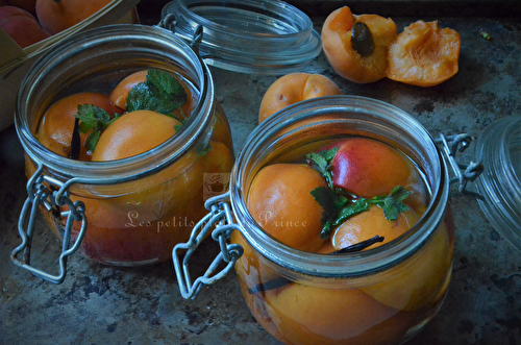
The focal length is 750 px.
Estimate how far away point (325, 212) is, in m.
0.344
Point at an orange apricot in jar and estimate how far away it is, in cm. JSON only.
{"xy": [288, 204], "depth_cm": 34.2}
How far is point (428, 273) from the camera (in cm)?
33.8
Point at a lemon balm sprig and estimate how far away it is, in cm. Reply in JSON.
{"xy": [157, 94], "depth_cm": 39.6}
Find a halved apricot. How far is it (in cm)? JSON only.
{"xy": [357, 44], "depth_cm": 50.6}
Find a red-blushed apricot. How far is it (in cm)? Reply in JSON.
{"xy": [369, 167], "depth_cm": 35.6}
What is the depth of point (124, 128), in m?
0.369
